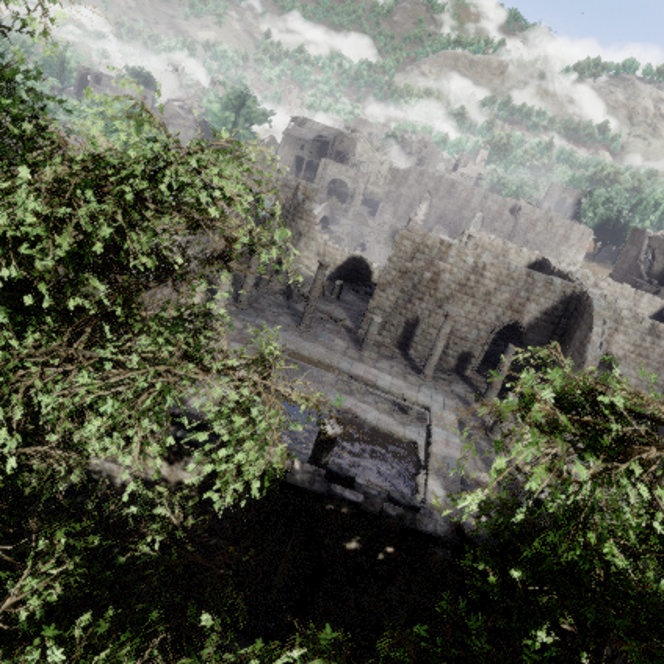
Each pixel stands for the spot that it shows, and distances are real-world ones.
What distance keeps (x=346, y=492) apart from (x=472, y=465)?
40.8ft

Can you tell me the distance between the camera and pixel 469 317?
27.7 m

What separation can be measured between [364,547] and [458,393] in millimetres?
17516

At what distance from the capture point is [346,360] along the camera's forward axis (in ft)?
80.4

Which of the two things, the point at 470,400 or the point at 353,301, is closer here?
the point at 470,400

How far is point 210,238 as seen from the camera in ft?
85.7

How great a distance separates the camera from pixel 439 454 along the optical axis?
1961cm

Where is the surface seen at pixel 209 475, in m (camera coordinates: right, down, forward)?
(-2.22, 2.60, 9.72)

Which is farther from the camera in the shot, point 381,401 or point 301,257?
point 301,257

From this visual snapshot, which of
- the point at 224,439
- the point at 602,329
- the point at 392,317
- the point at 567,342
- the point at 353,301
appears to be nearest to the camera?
the point at 224,439

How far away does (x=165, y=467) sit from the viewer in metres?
9.87

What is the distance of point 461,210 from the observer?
2842 inches

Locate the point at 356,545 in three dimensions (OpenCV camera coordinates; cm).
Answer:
(48, 391, 963)

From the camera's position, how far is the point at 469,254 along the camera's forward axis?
87.1 feet

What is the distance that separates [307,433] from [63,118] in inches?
1363

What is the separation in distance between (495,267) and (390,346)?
7454 mm

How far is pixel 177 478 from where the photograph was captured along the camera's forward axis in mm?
9909

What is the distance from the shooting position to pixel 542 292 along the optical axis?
26.4 meters

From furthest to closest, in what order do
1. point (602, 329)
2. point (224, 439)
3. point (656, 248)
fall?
point (656, 248), point (602, 329), point (224, 439)

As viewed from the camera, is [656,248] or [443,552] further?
[656,248]

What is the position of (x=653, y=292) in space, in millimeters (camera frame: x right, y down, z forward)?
(27870, -3446, 41090)

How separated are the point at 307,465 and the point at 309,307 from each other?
659 inches

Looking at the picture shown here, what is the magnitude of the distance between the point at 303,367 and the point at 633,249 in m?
36.5
